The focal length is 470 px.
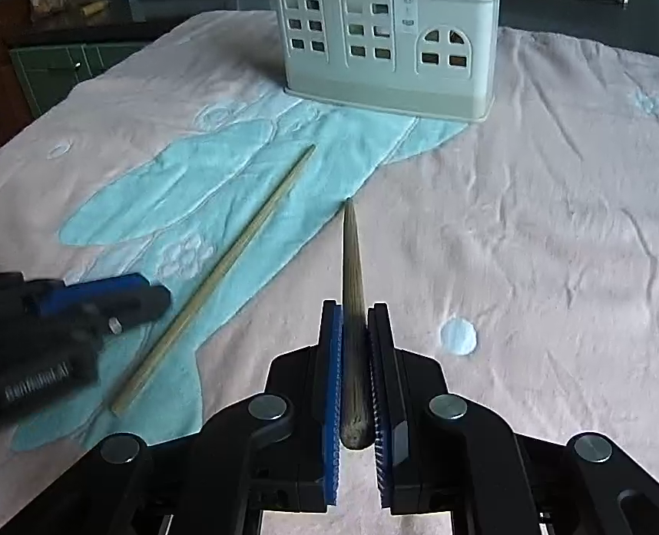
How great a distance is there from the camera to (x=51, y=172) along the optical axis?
38.1 cm

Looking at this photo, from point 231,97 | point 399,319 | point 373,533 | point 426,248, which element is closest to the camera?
point 373,533

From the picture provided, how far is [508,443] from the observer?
72 millimetres

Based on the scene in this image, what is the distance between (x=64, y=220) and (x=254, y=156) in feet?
0.532

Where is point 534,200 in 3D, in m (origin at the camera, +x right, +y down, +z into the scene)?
(0.136, -0.042, 0.292)

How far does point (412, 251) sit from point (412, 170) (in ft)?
0.265

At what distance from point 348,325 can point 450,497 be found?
62 mm

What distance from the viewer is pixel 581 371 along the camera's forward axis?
207 mm

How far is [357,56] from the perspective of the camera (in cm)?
36.6

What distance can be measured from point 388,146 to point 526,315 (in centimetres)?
17.9

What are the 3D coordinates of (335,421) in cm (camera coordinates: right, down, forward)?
(0.1, 2.8, 8.4)

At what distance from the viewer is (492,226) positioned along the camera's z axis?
0.921 ft

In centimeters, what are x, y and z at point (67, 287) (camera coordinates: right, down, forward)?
(-12.3, 1.3, 19.9)

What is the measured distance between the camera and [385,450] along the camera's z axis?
0.258 ft

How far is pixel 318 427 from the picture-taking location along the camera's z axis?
0.270 feet

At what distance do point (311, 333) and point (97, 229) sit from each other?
0.619ft

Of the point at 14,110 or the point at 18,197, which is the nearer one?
the point at 18,197

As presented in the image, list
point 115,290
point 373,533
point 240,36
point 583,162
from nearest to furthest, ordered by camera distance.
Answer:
1. point 373,533
2. point 115,290
3. point 583,162
4. point 240,36

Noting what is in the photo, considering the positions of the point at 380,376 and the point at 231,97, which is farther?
the point at 231,97

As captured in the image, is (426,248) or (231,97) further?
(231,97)

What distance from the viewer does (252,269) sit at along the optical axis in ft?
0.923

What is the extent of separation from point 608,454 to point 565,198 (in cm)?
26.3

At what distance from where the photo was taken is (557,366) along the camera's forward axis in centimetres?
21.2
